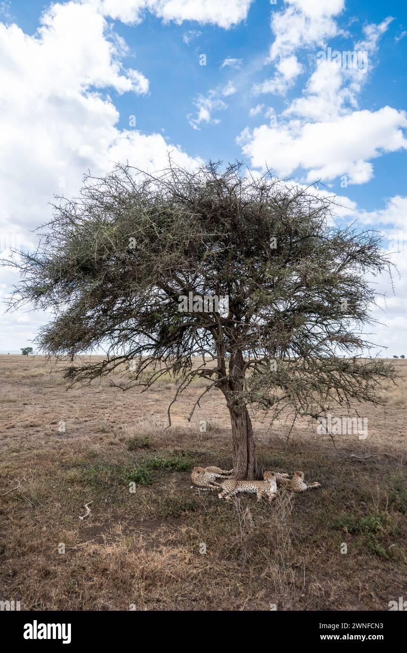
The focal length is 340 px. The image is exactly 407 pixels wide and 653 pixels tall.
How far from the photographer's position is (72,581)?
463 centimetres

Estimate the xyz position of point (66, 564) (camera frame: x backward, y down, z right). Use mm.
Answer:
(-5109, 3539, -2037)

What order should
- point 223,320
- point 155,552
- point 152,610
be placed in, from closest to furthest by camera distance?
point 152,610 → point 155,552 → point 223,320

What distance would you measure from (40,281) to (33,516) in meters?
4.64

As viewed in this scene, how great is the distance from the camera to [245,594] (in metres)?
4.40

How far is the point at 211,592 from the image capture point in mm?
4441

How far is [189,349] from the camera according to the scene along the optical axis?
9414 millimetres

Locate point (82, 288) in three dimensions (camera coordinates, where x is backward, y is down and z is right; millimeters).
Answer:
(-6297, -702, -2209)

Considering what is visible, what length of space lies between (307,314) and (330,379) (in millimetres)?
1571

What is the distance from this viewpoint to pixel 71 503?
730 cm

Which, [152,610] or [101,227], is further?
[101,227]

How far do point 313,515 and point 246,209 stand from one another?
6204 mm

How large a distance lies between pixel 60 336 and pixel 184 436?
8.06m

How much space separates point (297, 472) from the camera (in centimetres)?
812

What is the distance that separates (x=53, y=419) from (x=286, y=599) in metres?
14.9

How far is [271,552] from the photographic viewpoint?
542 centimetres

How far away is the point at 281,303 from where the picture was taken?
6191 mm

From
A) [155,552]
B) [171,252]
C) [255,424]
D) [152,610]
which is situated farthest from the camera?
[255,424]

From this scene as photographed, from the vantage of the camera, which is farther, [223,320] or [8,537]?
[223,320]

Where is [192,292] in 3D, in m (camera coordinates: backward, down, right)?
(-7.09, -0.69, -0.23)

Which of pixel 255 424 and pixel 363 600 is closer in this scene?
pixel 363 600

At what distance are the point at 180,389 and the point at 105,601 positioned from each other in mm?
4312

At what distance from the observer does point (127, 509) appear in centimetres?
707
